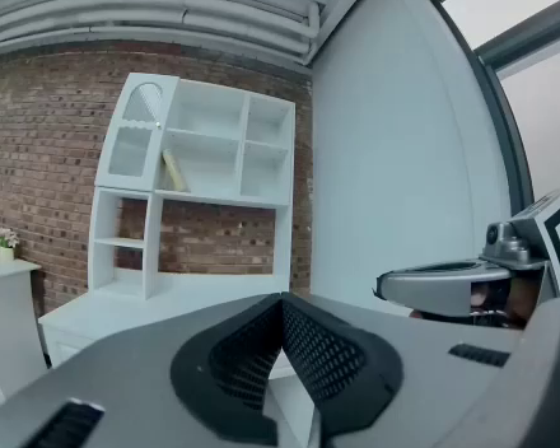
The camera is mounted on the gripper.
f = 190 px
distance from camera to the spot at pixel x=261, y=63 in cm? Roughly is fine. 131
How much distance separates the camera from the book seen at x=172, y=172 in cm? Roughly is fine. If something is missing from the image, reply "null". 84
